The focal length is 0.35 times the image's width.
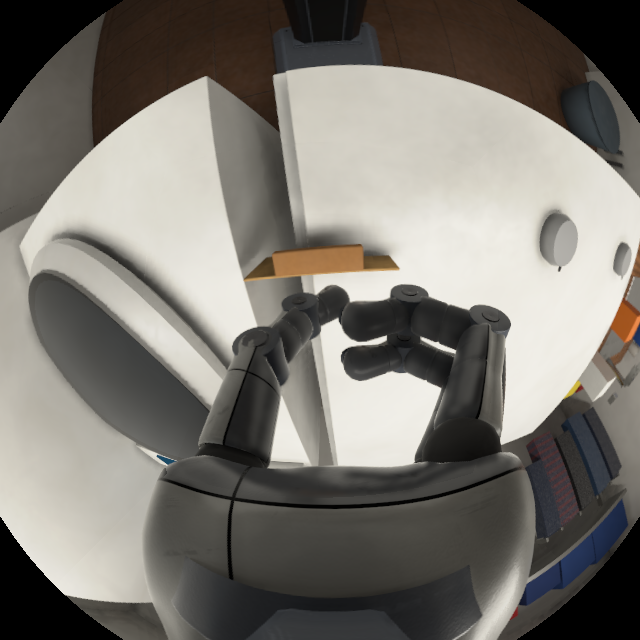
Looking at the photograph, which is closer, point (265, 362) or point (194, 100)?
point (265, 362)

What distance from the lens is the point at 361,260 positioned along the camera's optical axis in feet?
0.65

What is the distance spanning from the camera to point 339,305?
0.12 m

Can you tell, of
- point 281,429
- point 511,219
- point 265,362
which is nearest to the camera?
point 265,362

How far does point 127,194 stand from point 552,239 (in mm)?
561

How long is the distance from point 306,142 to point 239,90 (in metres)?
1.27

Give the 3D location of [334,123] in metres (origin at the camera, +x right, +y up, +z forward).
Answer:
(0.014, 0.190, 0.160)

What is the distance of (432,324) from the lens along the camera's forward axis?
0.249 feet

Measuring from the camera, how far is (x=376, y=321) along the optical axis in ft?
0.26

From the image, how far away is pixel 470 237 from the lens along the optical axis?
0.711 ft

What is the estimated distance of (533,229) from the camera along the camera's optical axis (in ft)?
0.64

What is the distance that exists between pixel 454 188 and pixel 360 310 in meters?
0.22

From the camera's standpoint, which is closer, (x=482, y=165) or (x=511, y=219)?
(x=482, y=165)

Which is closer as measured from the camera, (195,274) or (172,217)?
(172,217)

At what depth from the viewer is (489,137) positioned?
5.58 inches

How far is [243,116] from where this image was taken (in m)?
0.22

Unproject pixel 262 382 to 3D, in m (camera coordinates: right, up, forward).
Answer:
(-0.019, -0.020, 0.069)

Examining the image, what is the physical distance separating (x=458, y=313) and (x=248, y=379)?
75 millimetres

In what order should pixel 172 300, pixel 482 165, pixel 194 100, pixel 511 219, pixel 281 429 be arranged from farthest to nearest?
pixel 281 429 > pixel 172 300 > pixel 511 219 > pixel 482 165 > pixel 194 100

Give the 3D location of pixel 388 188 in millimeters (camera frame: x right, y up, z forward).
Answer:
(70, 134, 197)

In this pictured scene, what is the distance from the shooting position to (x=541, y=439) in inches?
36.38

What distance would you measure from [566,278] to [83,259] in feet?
2.52

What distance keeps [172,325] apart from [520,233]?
1.560 feet
